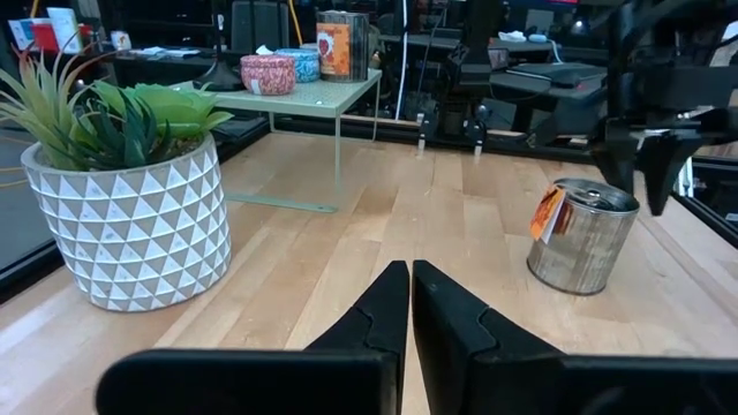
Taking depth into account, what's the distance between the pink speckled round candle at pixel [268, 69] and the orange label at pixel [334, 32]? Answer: Approx. 14.8cm.
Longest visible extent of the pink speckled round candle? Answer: Approx. 6.1cm.
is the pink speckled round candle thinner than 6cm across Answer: Yes.
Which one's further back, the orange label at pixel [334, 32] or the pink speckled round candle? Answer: The orange label.
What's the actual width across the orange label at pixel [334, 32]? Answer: Approx. 4.5cm.
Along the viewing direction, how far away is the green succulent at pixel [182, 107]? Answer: Approx. 27.4cm.
